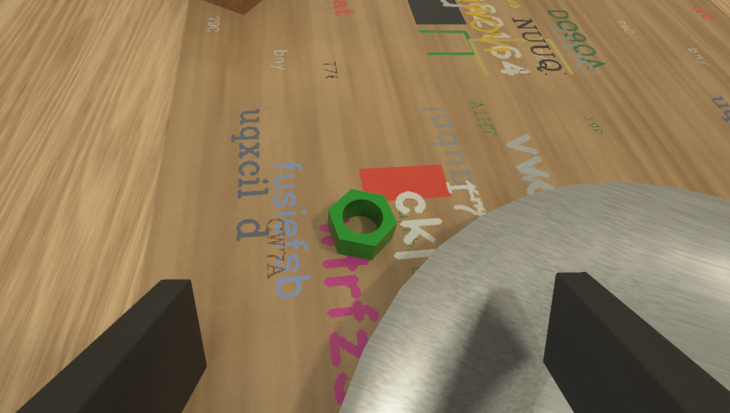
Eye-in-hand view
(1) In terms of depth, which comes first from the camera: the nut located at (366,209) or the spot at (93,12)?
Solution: nut located at (366,209)
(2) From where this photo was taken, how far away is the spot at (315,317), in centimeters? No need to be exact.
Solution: 10
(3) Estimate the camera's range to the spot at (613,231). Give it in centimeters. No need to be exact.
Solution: 10
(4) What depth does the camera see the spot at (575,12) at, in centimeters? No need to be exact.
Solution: 19
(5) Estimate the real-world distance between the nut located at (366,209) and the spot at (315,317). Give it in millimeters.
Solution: 32
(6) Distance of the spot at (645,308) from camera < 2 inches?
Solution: no
